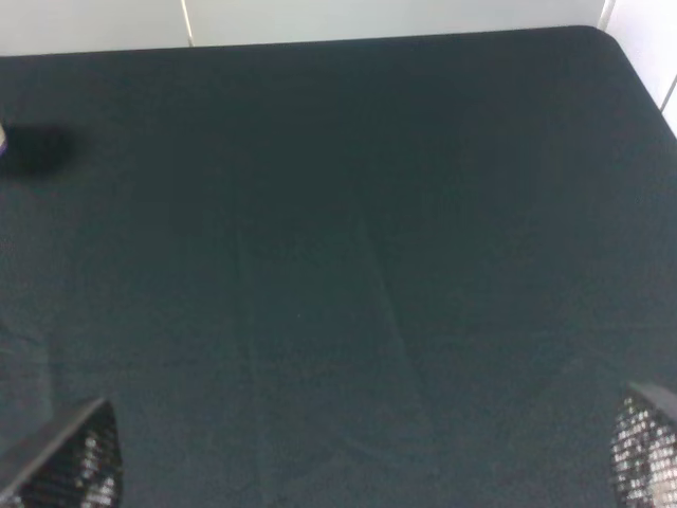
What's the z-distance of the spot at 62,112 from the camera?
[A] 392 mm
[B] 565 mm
B
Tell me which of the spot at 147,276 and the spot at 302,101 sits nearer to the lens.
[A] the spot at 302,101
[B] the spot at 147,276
B
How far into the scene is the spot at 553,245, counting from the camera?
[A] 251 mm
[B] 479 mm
B
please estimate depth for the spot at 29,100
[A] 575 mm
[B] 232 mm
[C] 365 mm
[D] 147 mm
A
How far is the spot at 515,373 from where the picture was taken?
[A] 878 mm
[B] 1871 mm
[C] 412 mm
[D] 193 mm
C
